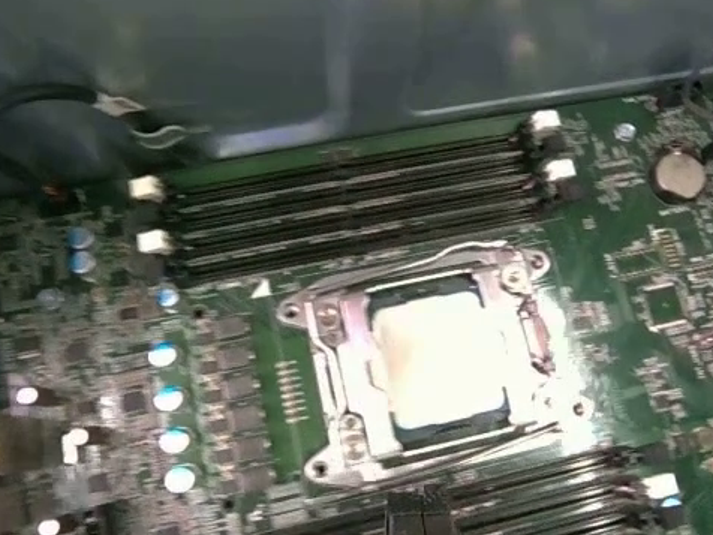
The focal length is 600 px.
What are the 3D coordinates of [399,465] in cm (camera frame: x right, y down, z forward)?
(1.5, 6.8, 20.1)

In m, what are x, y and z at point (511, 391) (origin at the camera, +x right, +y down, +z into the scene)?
(0.054, 0.043, 0.204)

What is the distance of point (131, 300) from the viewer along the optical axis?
21.5cm

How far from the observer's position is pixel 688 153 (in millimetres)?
233

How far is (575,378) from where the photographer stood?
21.3 centimetres

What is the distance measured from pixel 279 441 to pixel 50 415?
78mm

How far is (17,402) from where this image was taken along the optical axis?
20.4cm

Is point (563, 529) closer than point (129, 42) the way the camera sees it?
No

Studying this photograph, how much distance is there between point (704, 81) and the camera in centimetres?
24.9

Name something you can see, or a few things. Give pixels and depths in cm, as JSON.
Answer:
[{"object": "green motherboard", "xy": [688, 369], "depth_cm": 21.6}, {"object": "pale silvery-beige square cpu", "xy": [441, 358], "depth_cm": 20.5}]

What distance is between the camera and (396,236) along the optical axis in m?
0.22

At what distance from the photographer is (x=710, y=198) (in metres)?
0.23

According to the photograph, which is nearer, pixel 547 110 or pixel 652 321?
pixel 652 321

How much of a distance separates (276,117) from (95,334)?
0.10 m

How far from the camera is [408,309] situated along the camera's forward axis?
210mm

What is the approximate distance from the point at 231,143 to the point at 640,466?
0.608 feet

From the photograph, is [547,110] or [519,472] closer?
[519,472]

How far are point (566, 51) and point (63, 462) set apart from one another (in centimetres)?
22.2
